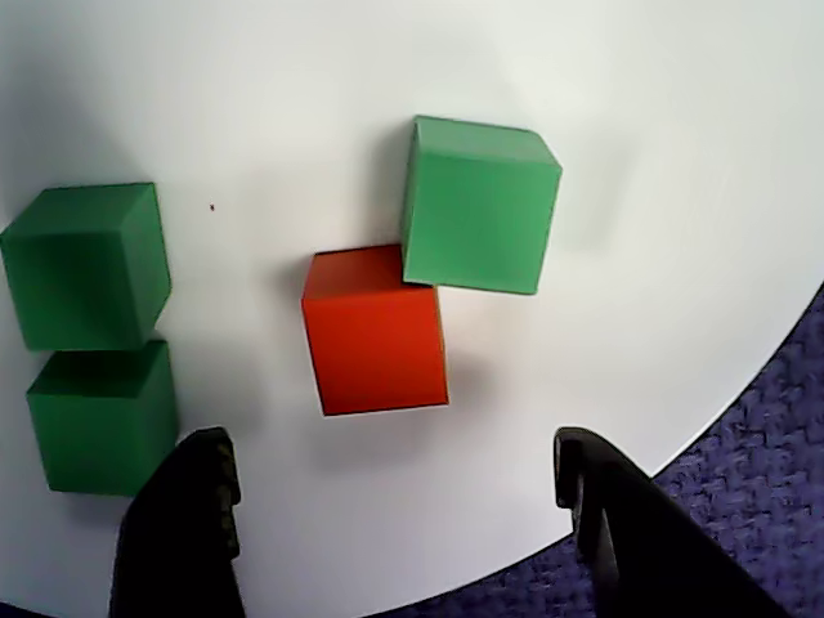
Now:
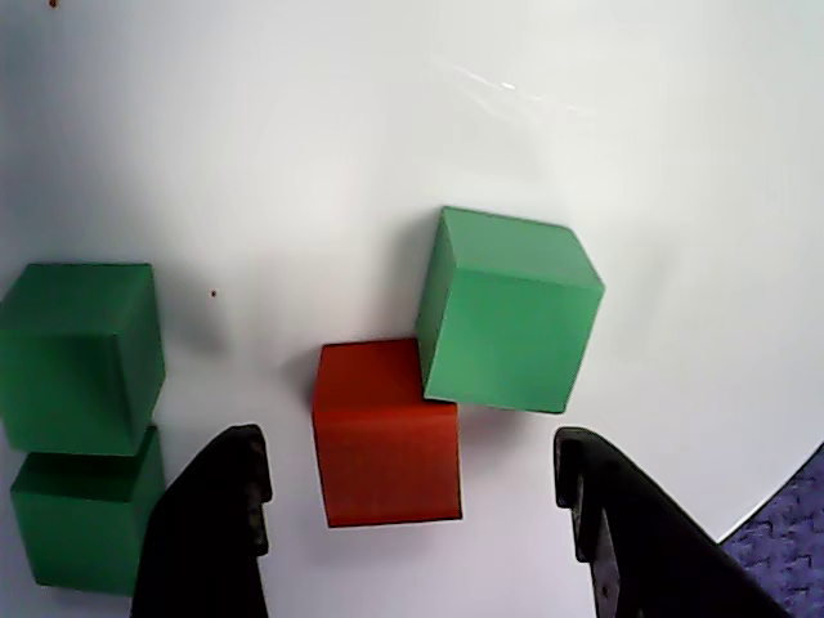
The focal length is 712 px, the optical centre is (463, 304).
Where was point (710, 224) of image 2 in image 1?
[669, 124]
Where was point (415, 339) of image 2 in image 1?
[398, 244]
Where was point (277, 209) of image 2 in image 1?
[268, 126]
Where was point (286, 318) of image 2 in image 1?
[279, 227]
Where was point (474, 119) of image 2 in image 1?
[438, 35]
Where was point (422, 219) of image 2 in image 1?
[398, 131]
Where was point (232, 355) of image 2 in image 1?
[230, 266]
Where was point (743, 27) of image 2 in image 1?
out of view
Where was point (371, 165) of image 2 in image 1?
[349, 81]
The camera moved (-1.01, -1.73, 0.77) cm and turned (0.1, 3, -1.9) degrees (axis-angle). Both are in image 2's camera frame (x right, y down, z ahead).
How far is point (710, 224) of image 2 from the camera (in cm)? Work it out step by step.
Match in image 1: (669, 124)
Lens distortion: too large to triangulate
Depth ≈ 11.3 cm
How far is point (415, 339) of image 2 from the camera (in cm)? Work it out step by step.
Match in image 1: (398, 244)
Lens distortion: small
Without the rotation = (398, 244) rotated by (-0.1, -3, 1.9) degrees = (362, 242)
Disparity in y = 242 - 339 = -97 px
Pixels from centre = 242 - 304 = -62 px
Depth = (focal length · move down - pixels from centre · move ahead) / disparity = (712 · (-1.73) - (-62) · 0.77) / (-97) = (-1231.76 - (-47.74)) / (-97) = -1184.02 / (-97) = 12.2 cm
